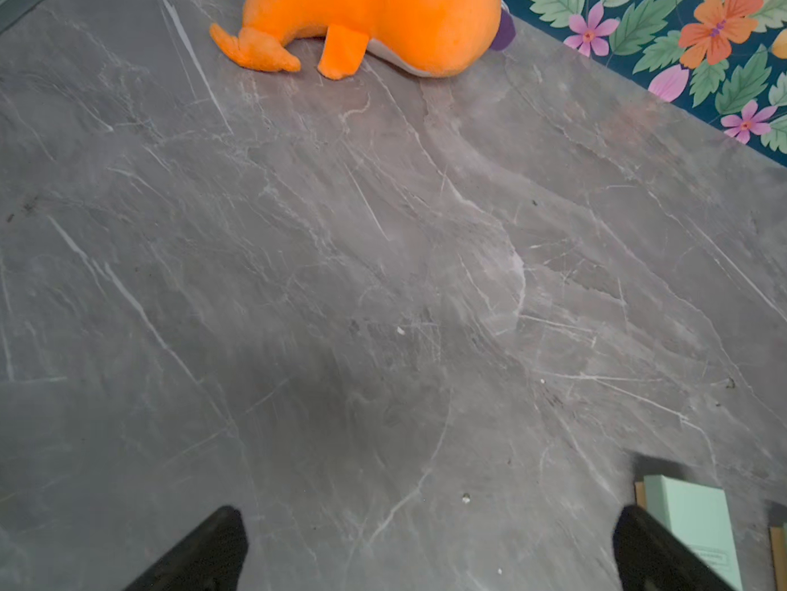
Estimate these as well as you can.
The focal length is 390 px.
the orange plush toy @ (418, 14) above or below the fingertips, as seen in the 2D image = above
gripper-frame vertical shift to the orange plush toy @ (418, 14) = 14.1 cm up
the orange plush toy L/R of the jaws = left
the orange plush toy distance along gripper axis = 28.9 cm
